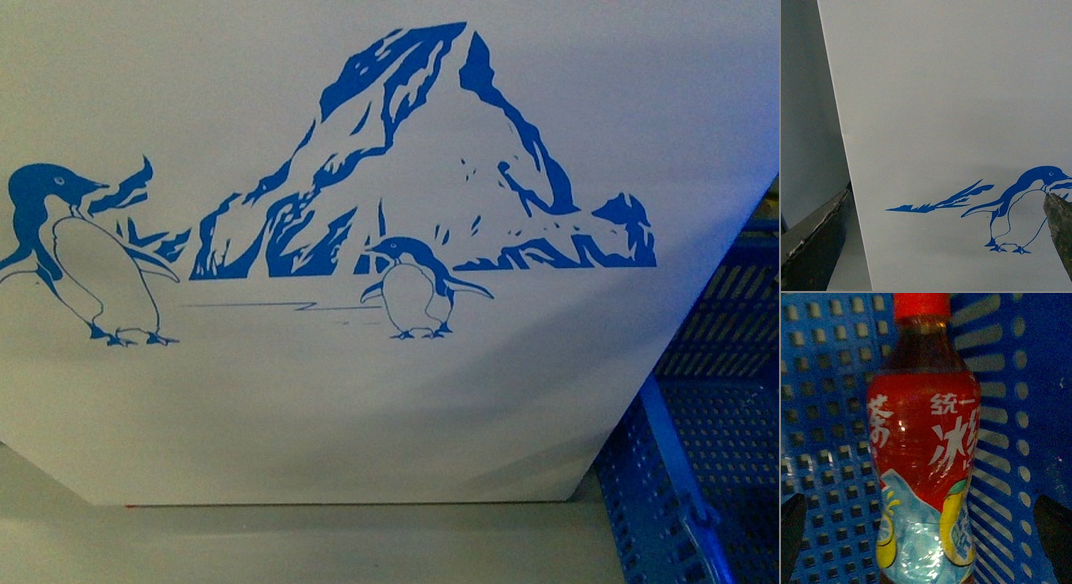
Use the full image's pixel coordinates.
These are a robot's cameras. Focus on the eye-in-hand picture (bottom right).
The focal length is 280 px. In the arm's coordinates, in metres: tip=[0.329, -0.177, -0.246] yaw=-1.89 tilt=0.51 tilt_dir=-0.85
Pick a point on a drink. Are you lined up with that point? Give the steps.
Drink: pixel (924, 446)
Where the gripper would land: (883, 475)
Offset right in the image ≈ 0.016 m
Offset up in the image ≈ 0.017 m
Image right, in the arm's axes = (cos(yaw), sin(yaw)) = (cos(-1.89), sin(-1.89)) = (-0.314, -0.949)
Image up, in the arm's axes = (-sin(yaw), cos(yaw)) = (0.949, -0.314)
Move = offset right × image right + offset up × image up = 0.016 × (-0.314, -0.949) + 0.017 × (0.949, -0.314) = (0.011, -0.021) m
New position = tip + move = (0.329, -0.177) + (0.011, -0.021) = (0.340, -0.198) m
Length of the move = √(0.011² + (-0.021)²) = 0.024 m
Lined up (within 0.02 m)? 0.024 ≥ 0.02, so no
